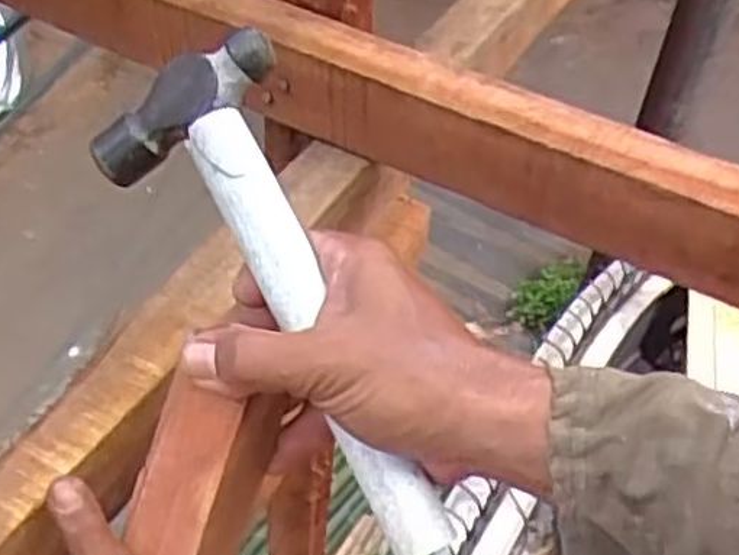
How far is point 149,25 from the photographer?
586mm

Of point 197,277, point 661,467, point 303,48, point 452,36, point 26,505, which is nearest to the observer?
point 661,467

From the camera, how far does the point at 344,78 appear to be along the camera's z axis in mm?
532

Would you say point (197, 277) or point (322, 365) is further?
point (197, 277)

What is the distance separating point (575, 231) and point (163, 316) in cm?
21.9

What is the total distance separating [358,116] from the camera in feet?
1.79

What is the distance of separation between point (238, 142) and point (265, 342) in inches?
3.78

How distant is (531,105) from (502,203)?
0.06 metres

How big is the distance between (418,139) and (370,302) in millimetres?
180

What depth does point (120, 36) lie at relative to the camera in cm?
61.3

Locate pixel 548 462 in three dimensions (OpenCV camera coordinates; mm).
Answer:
(64, 67, 349)

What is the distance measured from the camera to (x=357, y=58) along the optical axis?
21.11 inches

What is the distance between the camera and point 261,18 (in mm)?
555

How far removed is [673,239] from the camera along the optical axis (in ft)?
1.59

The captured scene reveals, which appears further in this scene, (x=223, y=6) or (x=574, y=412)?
(x=223, y=6)

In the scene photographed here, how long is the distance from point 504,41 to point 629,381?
18.07 inches

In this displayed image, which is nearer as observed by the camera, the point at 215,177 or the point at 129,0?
the point at 215,177

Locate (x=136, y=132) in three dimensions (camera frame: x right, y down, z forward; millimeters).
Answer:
(-99, -62, 413)

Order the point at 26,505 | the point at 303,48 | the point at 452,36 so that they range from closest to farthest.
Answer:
the point at 26,505 → the point at 303,48 → the point at 452,36

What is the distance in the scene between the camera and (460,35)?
2.326ft

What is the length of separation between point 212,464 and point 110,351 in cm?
9.7

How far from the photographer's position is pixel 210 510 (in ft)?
1.25

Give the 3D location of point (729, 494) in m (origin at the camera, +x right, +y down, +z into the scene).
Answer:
(0.123, 0.074, 0.333)
